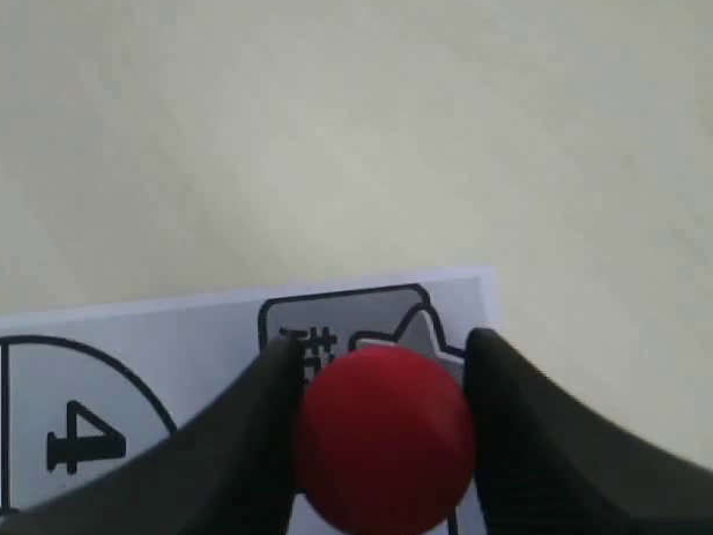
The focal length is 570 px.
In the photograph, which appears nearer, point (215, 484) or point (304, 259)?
point (215, 484)

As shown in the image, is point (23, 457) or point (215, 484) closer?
point (215, 484)

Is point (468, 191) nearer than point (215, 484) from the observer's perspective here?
No

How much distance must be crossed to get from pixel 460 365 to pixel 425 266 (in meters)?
0.03

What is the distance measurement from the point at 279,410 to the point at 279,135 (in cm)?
10.2

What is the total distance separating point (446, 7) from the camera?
17.6 cm

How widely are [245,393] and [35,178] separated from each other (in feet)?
0.42

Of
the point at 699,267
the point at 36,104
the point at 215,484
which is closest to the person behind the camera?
the point at 215,484

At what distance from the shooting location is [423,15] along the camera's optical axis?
0.18m

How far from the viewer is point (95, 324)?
0.17 metres

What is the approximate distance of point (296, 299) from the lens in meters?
0.17

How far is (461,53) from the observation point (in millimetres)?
173

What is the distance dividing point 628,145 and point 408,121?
0.210 ft

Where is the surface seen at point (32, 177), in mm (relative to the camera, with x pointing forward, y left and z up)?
(178, 100, 28)

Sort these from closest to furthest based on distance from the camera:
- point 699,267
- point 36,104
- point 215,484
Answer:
point 215,484
point 699,267
point 36,104

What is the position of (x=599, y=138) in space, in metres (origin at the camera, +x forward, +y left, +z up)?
(0.166, -0.071, 0.038)

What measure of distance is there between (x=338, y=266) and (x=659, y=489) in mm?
114

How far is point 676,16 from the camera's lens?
170 millimetres

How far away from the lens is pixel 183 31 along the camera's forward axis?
182mm

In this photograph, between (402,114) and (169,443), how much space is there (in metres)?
0.12

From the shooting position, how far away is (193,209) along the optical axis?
172 mm

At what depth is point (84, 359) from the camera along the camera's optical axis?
0.17 metres

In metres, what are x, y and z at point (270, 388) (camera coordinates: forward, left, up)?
(0.092, 0.014, -0.019)
